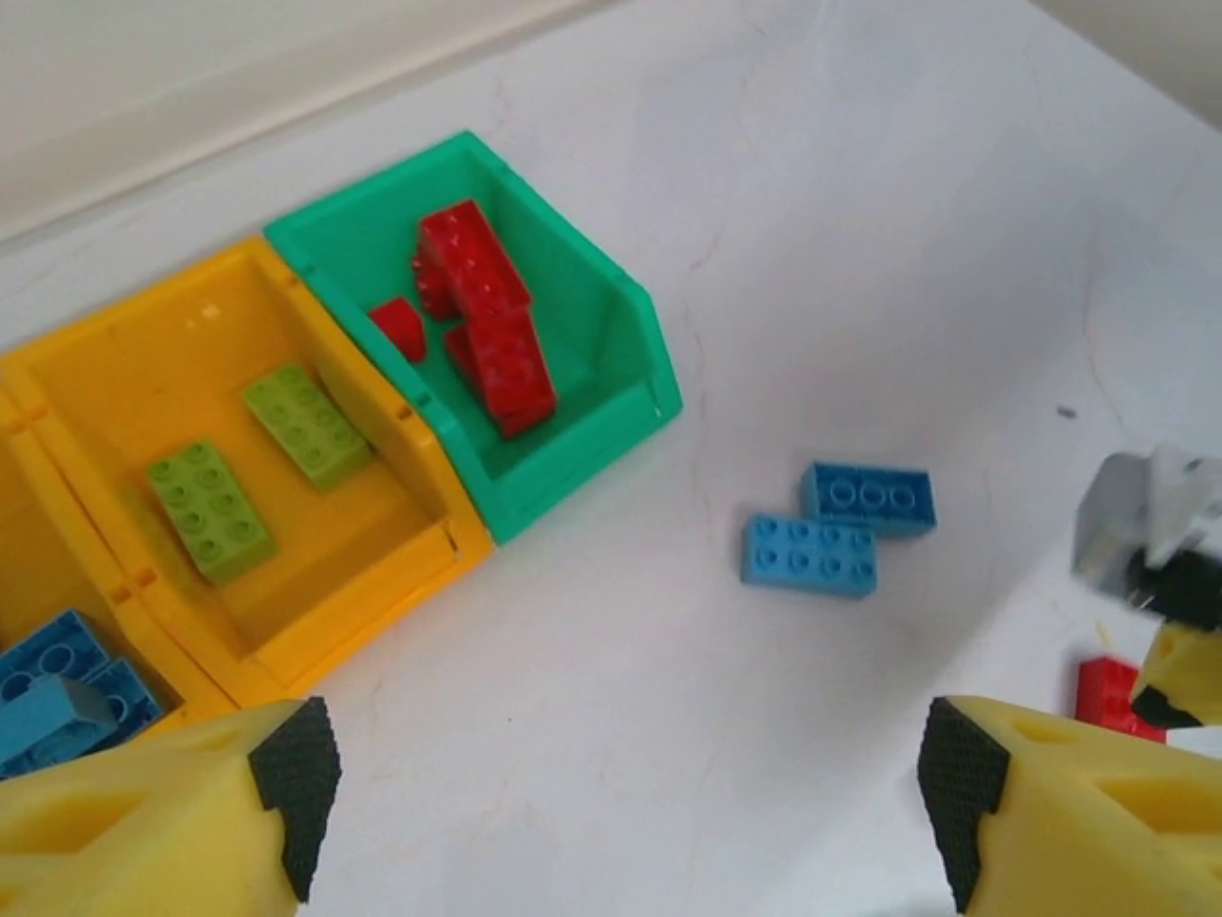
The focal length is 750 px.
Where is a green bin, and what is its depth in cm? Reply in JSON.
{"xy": [621, 354], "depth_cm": 38.6}
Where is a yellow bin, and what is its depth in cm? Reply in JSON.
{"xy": [134, 390], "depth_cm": 35.1}
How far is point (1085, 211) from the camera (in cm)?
53.0
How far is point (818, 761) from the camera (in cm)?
34.3
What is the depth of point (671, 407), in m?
0.382
